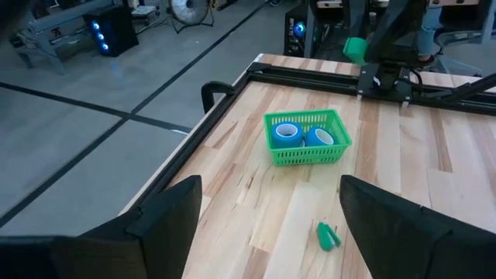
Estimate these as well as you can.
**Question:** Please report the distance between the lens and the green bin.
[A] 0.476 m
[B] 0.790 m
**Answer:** A

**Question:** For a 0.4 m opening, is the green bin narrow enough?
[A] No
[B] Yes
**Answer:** B

